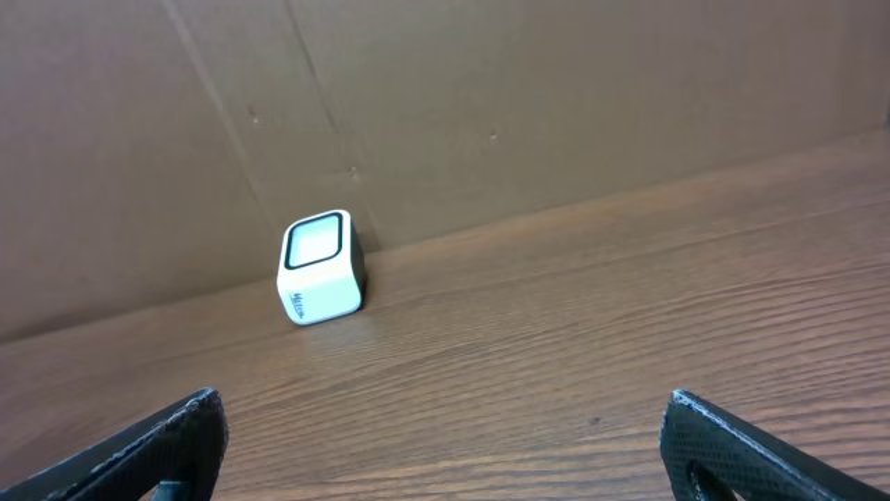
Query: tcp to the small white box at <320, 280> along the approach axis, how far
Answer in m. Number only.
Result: 0.365
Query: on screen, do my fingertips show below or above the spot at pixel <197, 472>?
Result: above
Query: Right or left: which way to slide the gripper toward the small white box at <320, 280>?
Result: left
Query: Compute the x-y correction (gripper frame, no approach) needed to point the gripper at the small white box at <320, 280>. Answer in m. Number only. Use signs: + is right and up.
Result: -0.135, -0.167
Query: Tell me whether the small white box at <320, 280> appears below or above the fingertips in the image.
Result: above
